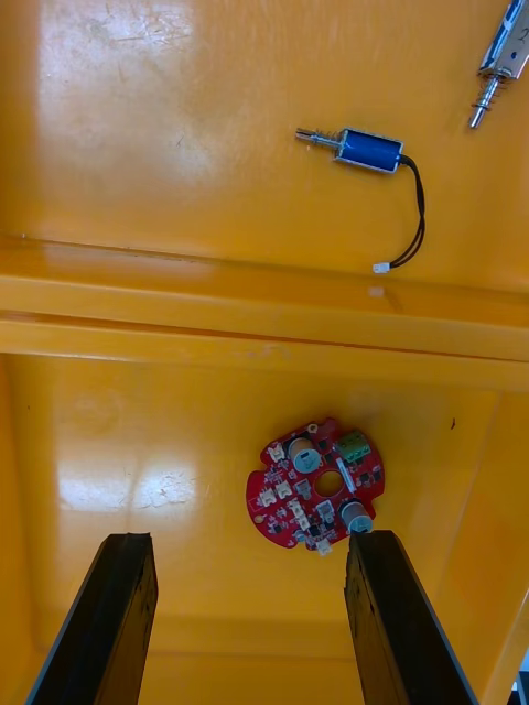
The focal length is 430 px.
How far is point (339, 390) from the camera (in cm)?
26.3
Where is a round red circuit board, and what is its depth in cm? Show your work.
Position in the image: (287, 502)
Endpoints: (258, 528), (371, 443)
Size in the image = sqrt((371 - 258)**2 + (528 - 443)**2) = 141 px
Actual size ~ 9.0 cm
Distance = focal length * actual size / size in the image = 430 * 9.0 / 141 = 27.4 cm
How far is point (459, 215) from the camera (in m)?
0.23
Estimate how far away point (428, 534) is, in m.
0.30
